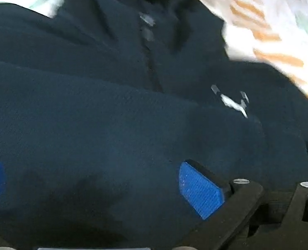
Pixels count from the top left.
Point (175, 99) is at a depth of 25.2 cm.
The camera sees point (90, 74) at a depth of 22.8 cm.
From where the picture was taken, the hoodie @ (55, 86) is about 20.6 cm away.
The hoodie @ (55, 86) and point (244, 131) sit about 16.4 cm from each other.
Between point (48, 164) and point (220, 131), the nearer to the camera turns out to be point (48, 164).
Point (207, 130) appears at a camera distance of 24.6 cm.
